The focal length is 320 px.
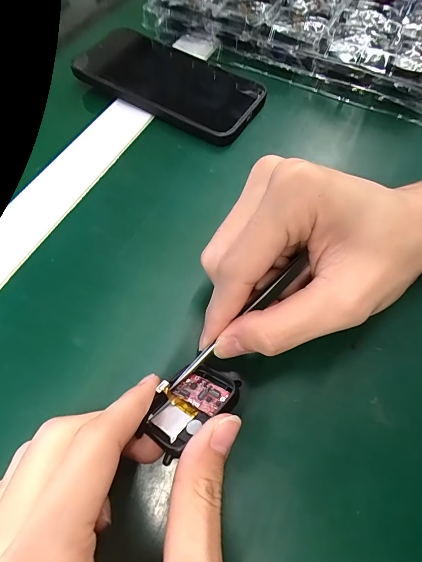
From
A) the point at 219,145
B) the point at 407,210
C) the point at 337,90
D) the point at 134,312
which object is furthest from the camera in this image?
the point at 337,90

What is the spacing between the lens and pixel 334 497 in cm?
15.3

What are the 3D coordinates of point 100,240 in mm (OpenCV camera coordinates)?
(-73, -27, 212)

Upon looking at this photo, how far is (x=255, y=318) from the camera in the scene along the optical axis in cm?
15.0

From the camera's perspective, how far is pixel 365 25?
286 millimetres

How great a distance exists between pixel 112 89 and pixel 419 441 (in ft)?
1.087

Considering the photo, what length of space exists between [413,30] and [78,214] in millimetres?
319

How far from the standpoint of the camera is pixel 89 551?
94 mm

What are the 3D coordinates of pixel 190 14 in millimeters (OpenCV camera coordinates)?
(-19, -248, 298)

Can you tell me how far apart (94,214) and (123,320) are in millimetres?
81

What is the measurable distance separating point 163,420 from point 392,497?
11.7 cm

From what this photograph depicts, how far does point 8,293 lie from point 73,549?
149mm

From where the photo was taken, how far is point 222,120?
254 mm

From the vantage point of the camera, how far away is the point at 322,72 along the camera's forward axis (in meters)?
0.285

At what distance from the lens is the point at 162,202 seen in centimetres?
23.1

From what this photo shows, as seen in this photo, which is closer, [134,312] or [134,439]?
[134,439]

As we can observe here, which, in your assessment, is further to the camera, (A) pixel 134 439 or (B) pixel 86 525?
(A) pixel 134 439

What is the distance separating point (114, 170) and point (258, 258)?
0.157 metres

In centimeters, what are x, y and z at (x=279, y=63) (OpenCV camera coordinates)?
(6.2, -19.9, 29.3)

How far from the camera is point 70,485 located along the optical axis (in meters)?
0.102

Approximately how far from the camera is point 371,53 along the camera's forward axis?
0.823 feet

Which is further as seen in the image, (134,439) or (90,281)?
(90,281)

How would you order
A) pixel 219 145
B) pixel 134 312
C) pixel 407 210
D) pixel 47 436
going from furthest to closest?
pixel 219 145 > pixel 134 312 > pixel 407 210 > pixel 47 436
